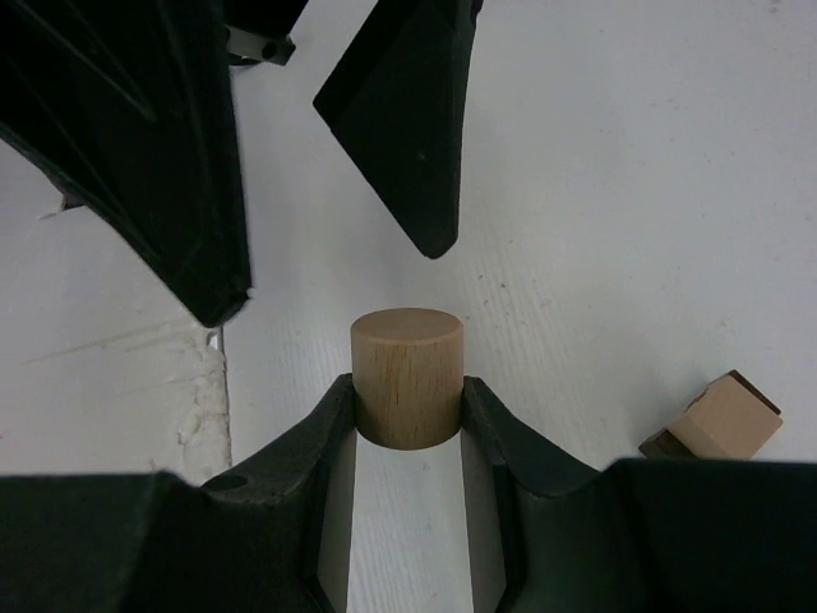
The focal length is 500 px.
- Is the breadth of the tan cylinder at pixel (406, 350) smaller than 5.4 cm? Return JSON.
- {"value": true}
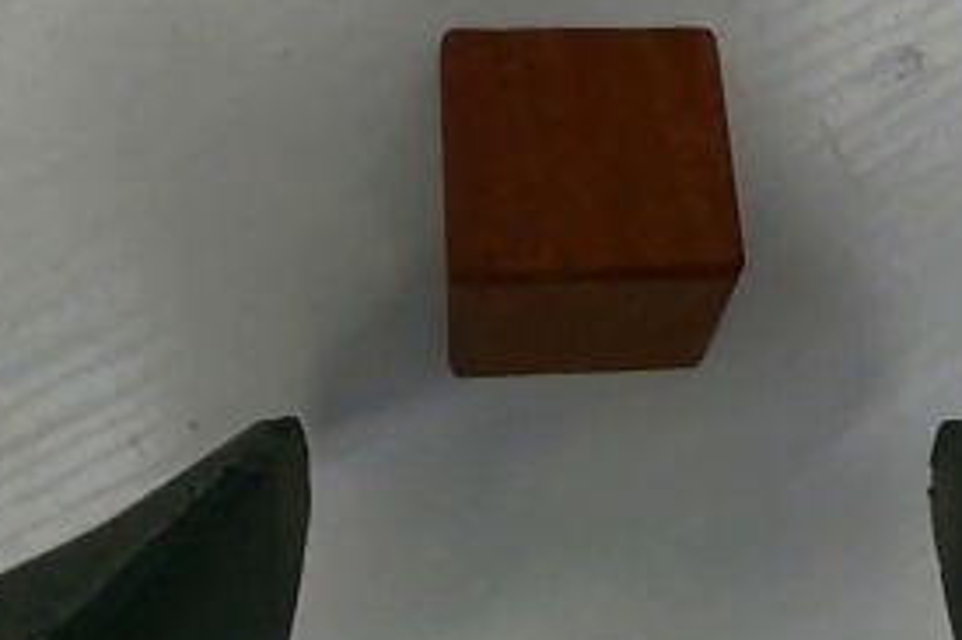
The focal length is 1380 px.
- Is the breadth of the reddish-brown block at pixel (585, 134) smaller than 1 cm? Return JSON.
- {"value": false}
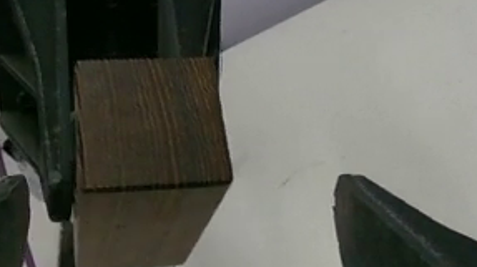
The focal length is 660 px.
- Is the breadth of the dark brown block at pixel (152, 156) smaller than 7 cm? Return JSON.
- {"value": true}
